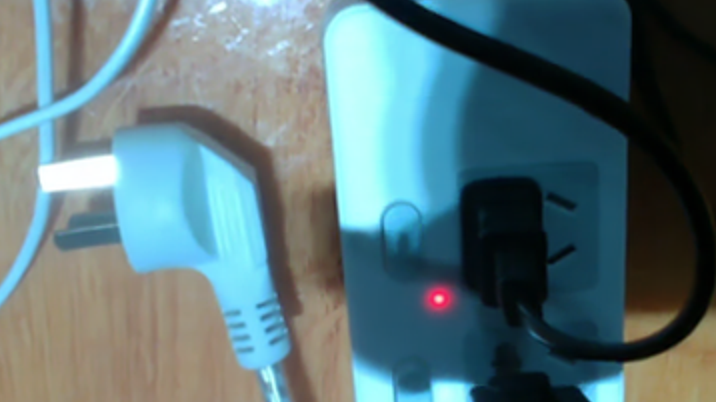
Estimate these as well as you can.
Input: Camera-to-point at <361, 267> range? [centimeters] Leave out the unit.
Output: 22
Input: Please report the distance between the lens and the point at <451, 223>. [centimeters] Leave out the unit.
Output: 22
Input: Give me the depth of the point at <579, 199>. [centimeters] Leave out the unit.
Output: 22
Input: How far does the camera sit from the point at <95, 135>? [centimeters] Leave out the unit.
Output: 24
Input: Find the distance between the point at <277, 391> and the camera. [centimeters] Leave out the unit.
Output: 24
